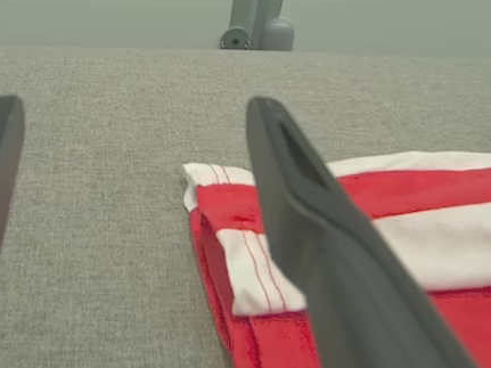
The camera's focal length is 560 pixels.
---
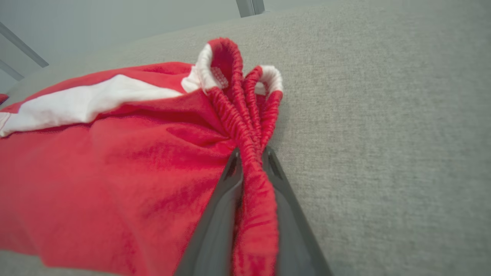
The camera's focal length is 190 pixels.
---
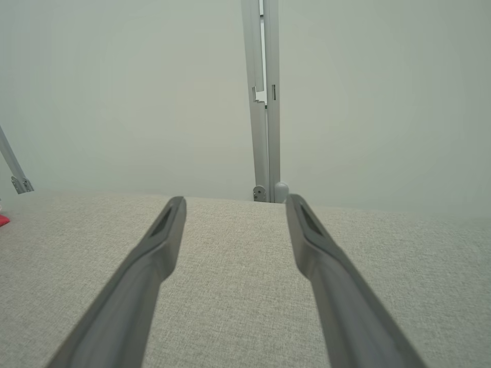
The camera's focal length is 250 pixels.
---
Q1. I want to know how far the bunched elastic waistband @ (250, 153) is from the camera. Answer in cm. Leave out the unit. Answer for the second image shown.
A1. 8.5

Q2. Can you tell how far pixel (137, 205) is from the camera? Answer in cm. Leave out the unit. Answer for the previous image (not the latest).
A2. 8.6

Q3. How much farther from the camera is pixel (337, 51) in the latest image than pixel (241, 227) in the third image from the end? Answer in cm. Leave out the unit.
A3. 32.8

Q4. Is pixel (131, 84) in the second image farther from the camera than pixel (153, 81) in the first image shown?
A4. nope

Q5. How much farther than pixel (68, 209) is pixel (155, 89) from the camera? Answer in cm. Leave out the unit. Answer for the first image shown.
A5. 8.7

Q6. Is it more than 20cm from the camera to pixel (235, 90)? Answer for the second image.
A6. nope

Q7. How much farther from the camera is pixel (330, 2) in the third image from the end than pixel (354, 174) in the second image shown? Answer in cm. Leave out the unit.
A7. 62.2

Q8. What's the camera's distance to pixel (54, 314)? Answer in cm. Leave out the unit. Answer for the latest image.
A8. 22.5

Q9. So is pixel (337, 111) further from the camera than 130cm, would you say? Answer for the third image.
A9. nope

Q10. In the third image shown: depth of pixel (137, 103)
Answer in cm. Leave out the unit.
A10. 68.4

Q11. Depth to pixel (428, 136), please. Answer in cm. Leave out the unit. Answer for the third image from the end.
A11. 31.7

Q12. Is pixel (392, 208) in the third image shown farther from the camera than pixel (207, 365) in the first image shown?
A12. yep

